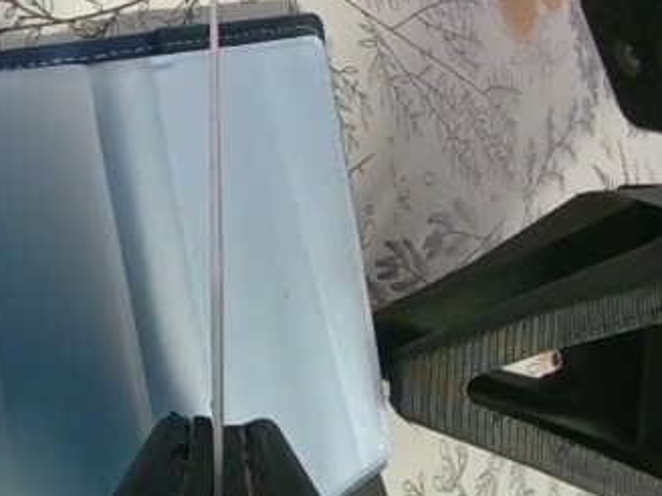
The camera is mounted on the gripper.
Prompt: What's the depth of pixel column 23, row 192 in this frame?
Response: around 4.4 inches

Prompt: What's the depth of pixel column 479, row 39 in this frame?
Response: around 11.5 inches

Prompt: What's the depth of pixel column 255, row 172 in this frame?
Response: around 6.5 inches

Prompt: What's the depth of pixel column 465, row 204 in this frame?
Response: around 10.9 inches

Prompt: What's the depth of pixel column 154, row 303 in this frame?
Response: around 5.7 inches

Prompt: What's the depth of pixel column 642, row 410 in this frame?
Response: around 8.5 inches

